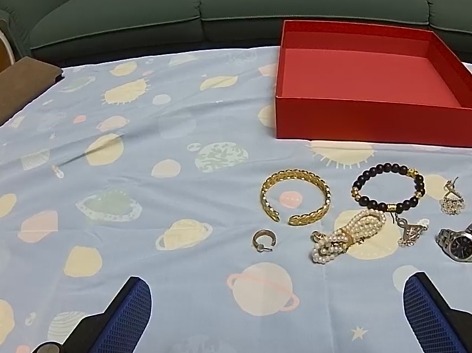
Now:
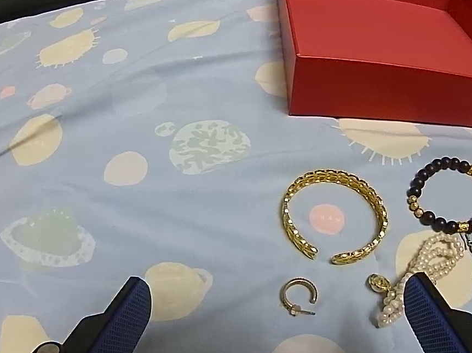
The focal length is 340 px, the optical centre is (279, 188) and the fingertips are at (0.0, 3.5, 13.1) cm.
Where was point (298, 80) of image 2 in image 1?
[279, 114]
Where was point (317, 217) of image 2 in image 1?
[284, 198]
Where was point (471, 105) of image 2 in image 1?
[418, 126]
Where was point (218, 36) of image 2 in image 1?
[235, 87]
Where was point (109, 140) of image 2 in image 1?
[156, 152]
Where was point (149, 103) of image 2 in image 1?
[183, 130]
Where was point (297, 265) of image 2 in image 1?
[266, 223]
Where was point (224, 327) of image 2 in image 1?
[214, 255]
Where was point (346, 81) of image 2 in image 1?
[310, 114]
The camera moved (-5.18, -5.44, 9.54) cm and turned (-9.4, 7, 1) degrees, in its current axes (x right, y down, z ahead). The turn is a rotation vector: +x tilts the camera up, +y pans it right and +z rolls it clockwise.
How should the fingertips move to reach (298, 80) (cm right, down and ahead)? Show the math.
Same point in image 1: (279, 114)
Lens distortion: small
With the camera's turn undone = (279, 114) rotated by (9.4, -7, -1) degrees = (234, 52)
Shift in x = 234 - 298 = -64 px
Pixels from centre = 234 - 279 = -45 px
Depth = (focal length · move right - pixels from centre · move ahead) / shift = (340 · (-5.18) - (-45) · 9.54) / (-64) = (-1761.2 - (-429.3)) / (-64) = -1331.9 / (-64) = 20.8 cm
Right of the camera ≈ 1.2 cm
Down from the camera ≈ -6.9 cm
From the fingertips = (right, down, depth) - fingertips = (1.2, -6.9, 20.8) - (0.0, 3.5, 13.1) = (1.2, -10.4, 7.7) cm
Between the fingers? no
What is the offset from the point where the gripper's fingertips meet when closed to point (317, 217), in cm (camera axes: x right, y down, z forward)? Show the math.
Same point in image 1: (284, 198)
Lens distortion: small
With the camera's turn undone = (284, 198) rotated by (9.4, -7, -1) degrees = (242, 142)
Shift in x = 242 - 317 = -75 px
Pixels from centre = 242 - 279 = -37 px
Depth = (focal length · move right - pixels from centre · move ahead) / shift = (340 · (-5.18) - (-37) · 9.54) / (-75) = (-1761.2 - (-352.98)) / (-75) = -1408.22 / (-75) = 18.8 cm
Right of the camera = (x - centre x) · depth / focal length = (317 - 279) · 18.8 / 340 = 2.1 cm
Down from the camera = (y - centre y) · depth / focal length = (217 - 188) · 18.8 / 340 = 1.6 cm
From the fingertips = (right, down, depth) - fingertips = (2.1, 1.6, 18.8) - (0.0, 3.5, 13.1) = (2.1, -1.9, 5.7) cm
Between the fingers? no
